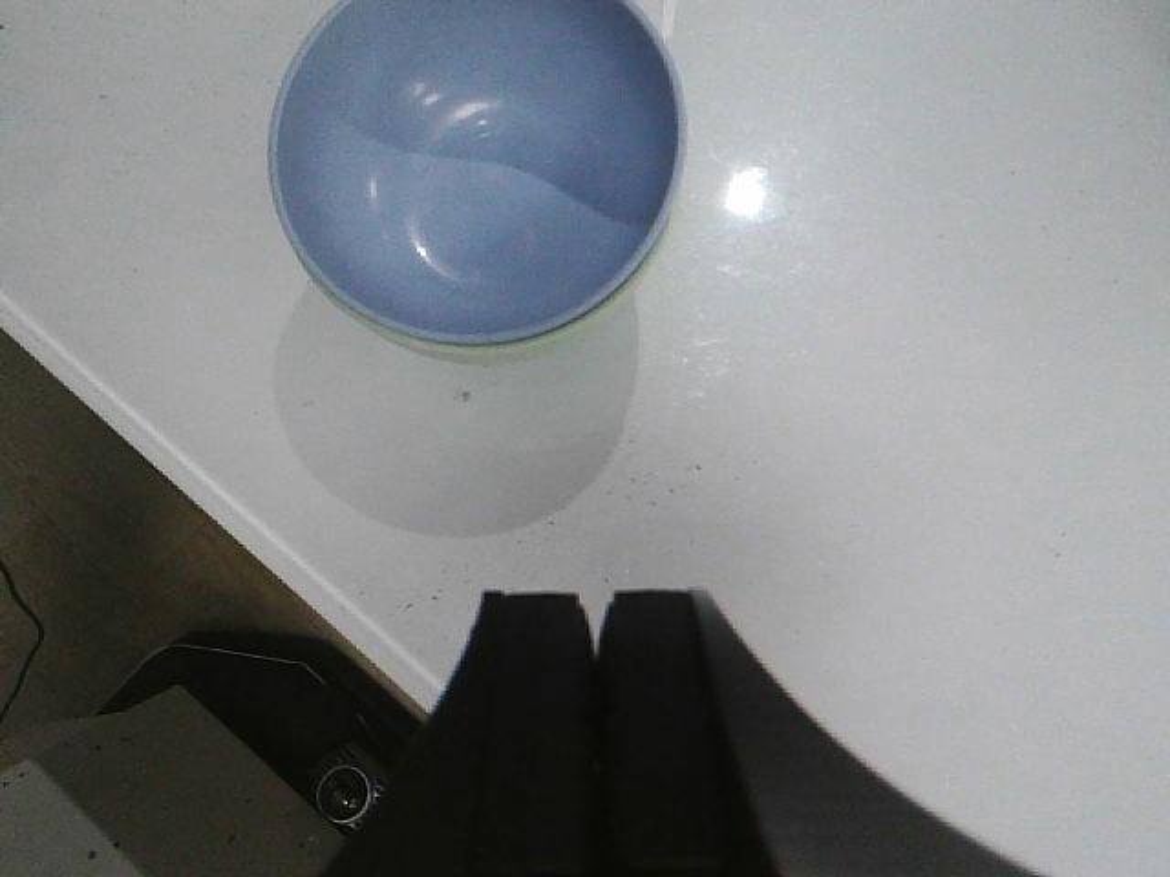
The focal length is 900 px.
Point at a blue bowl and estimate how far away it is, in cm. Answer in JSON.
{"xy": [478, 154], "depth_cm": 35.3}
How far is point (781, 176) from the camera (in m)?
0.37
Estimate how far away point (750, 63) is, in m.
0.39
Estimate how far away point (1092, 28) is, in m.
0.39
